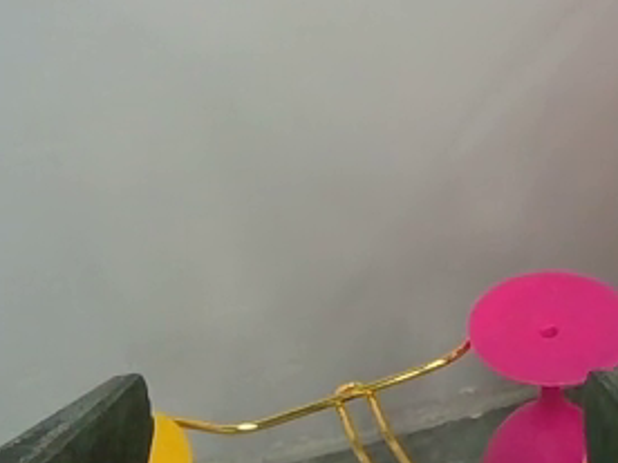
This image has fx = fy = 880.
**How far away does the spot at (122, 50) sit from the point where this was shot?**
around 47.7 cm

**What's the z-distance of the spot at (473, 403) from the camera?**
around 68.3 cm

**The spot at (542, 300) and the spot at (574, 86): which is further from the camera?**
the spot at (574, 86)

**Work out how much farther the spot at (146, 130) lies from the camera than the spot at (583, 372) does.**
around 14.0 cm

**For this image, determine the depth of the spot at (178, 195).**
around 53.4 cm

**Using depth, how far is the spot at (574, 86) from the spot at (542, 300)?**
around 18.7 cm

